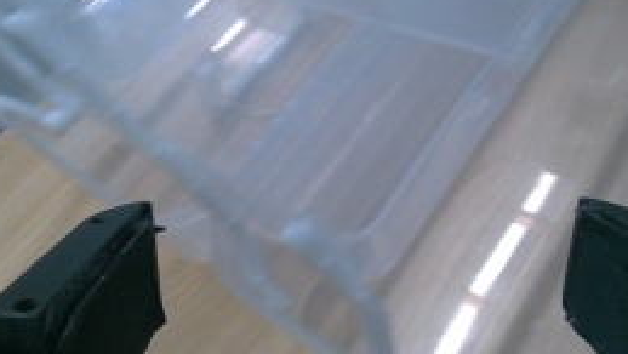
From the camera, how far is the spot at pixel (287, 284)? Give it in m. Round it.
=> 0.29 m.
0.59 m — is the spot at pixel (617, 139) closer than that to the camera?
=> Yes.
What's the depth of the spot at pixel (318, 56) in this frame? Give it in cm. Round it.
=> 40 cm.
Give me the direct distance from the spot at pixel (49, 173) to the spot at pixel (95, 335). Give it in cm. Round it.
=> 37 cm.
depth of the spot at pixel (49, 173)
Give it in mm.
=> 399 mm.
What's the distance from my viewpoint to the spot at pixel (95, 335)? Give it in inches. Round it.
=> 3 in.
